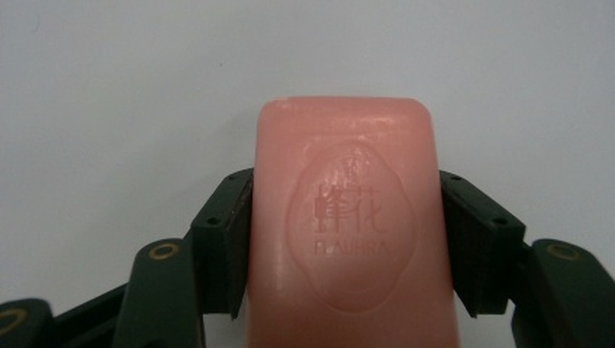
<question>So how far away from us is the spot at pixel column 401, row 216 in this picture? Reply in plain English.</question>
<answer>The spot at pixel column 401, row 216 sits 3.1 inches from the camera.</answer>
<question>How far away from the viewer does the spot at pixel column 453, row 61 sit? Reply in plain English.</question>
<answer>The photo places the spot at pixel column 453, row 61 at a depth of 5.1 inches.</answer>
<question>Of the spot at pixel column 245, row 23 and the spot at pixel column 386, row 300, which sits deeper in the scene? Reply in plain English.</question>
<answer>Of the spot at pixel column 245, row 23 and the spot at pixel column 386, row 300, the camera is farther from the spot at pixel column 245, row 23.</answer>
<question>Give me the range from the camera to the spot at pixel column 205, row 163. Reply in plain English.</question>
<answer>The distance between the lens and the spot at pixel column 205, row 163 is 4.5 inches.</answer>
